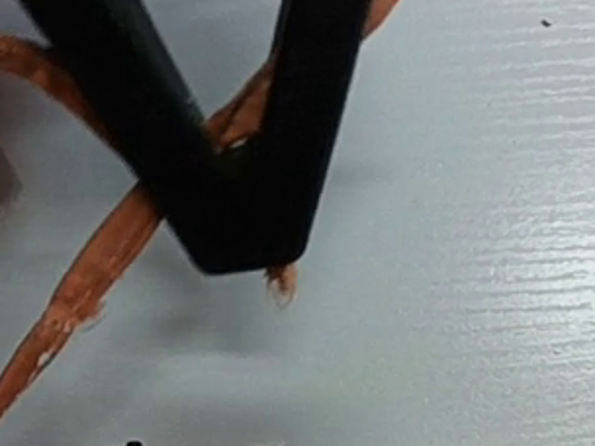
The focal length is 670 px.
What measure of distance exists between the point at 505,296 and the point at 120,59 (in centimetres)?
10.3

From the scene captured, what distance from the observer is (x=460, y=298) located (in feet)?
0.488

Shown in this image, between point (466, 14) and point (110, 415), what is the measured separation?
136mm

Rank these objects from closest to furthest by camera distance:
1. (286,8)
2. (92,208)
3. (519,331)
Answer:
(286,8) < (519,331) < (92,208)

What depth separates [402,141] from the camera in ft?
0.524

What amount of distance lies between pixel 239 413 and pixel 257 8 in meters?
0.106

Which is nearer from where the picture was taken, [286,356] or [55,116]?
[286,356]

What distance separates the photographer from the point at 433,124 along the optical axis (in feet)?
0.522

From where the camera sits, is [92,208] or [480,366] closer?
[480,366]

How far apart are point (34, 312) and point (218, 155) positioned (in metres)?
0.107

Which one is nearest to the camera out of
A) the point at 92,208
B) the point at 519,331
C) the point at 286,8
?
the point at 286,8

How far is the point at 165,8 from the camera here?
184mm

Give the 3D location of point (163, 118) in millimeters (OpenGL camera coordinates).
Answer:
(-17, 13, -84)

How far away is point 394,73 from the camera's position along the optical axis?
164 mm

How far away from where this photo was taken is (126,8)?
7.6cm

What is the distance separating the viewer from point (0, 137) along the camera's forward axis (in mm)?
187

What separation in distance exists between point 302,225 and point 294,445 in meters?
0.075

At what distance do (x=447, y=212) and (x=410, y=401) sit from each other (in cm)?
4.4

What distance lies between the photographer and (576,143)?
0.150 meters

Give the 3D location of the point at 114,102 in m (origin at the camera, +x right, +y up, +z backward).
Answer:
(-0.023, 0.015, -0.081)

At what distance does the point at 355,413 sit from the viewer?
148mm

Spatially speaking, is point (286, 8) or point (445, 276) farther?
point (445, 276)

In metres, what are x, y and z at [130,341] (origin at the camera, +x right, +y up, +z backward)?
(-0.041, -0.030, -0.163)
